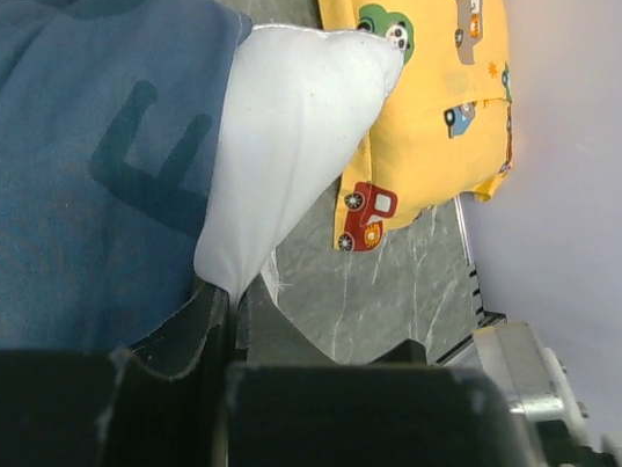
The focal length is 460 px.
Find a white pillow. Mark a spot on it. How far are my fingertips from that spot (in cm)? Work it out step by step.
Where the fingertips would meet: at (240, 274), depth ≈ 14.9 cm
White pillow: at (284, 137), depth ≈ 15.5 cm
Forward = object depth - fingertip depth = 15.5 - 14.9 = 0.6 cm
Right of the fingertips ≈ 1.5 cm
Down from the fingertips ≈ -4.6 cm
Total distance = √(forward² + right² + down²) = √(0.6² + 1.5² + (-4.6)²) = 4.9 cm
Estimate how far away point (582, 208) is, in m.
0.56
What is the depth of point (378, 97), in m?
0.18
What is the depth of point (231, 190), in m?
0.15
